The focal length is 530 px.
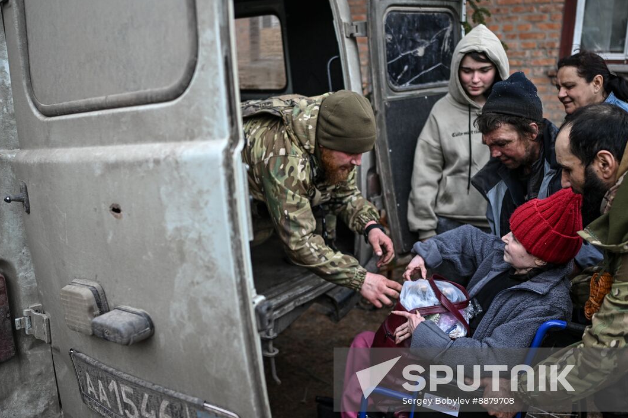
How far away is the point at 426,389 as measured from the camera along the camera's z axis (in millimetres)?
1956

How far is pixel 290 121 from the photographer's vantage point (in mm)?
2271

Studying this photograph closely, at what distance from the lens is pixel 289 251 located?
2173 mm

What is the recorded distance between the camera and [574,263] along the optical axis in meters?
2.07

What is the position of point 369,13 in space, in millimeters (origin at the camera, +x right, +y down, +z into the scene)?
(316, -1115, 2996)

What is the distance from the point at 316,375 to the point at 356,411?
52.7 inches

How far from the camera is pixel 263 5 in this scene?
12.1ft

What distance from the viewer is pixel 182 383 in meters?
1.38

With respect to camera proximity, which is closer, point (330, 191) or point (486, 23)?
point (330, 191)

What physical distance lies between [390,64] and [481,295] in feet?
5.33

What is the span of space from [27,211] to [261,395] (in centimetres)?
99

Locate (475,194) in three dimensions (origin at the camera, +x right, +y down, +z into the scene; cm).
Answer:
(93, -8, 306)

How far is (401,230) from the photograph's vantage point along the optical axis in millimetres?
3249

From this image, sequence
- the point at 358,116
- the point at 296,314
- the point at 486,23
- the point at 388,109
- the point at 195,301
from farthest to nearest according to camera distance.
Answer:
1. the point at 486,23
2. the point at 388,109
3. the point at 296,314
4. the point at 358,116
5. the point at 195,301

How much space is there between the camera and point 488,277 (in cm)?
211

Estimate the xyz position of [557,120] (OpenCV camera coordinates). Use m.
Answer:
(2.86, -1.04, 6.24)

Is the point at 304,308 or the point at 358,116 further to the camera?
the point at 304,308

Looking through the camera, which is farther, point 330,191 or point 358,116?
point 330,191

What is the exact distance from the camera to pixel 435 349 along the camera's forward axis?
1.88m

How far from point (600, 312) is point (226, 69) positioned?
4.22 feet

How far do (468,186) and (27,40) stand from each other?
7.65 feet

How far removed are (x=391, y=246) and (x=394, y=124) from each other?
2.87ft

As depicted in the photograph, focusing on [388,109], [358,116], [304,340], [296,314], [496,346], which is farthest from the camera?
[304,340]
